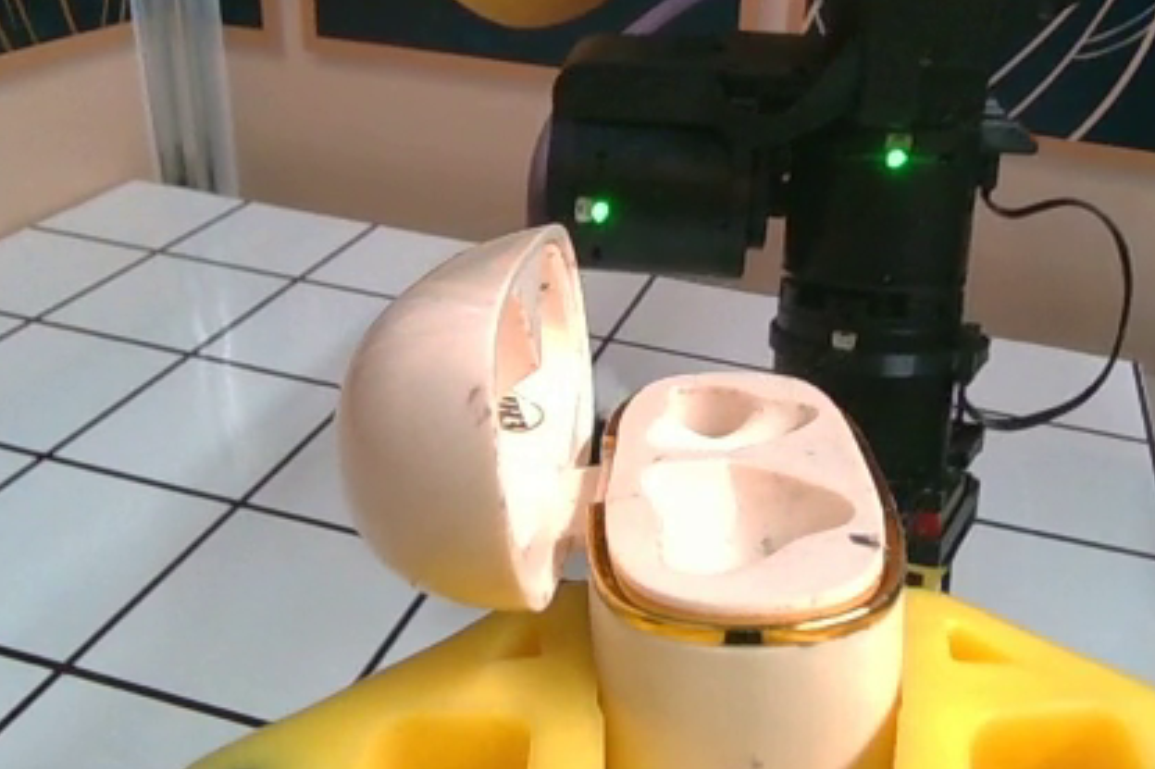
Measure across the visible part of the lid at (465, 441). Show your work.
True size ≈ 2.7 cm
Edges: (465, 254), (465, 601)
Size in the image = 601 - 254 = 347 px
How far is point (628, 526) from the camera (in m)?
0.074
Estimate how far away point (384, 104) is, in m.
0.792
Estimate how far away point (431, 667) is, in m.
0.074
